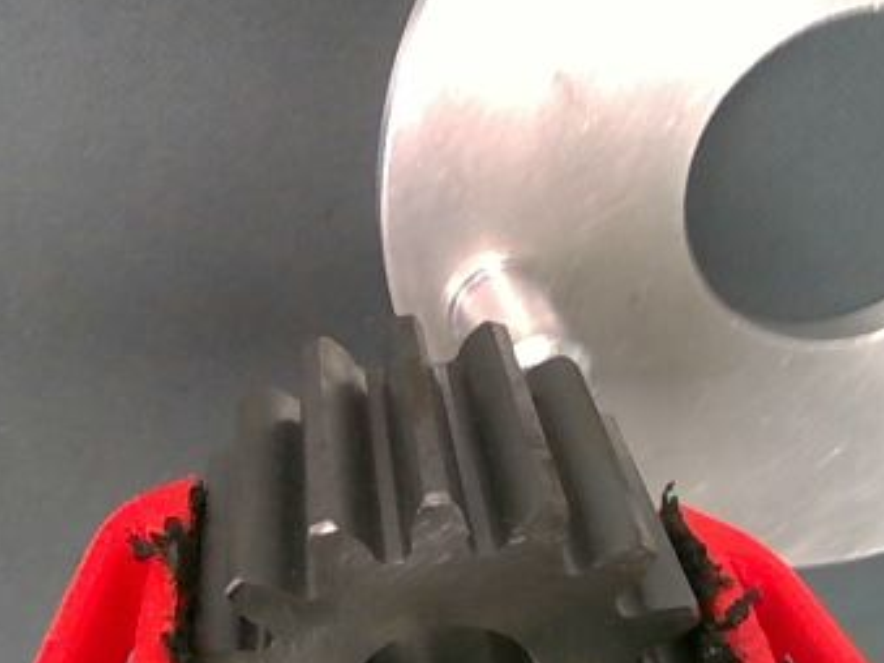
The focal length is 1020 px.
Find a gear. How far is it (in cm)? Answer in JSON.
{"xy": [449, 604], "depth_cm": 7.7}
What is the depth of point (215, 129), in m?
0.15
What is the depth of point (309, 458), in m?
0.08
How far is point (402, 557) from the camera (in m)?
0.07
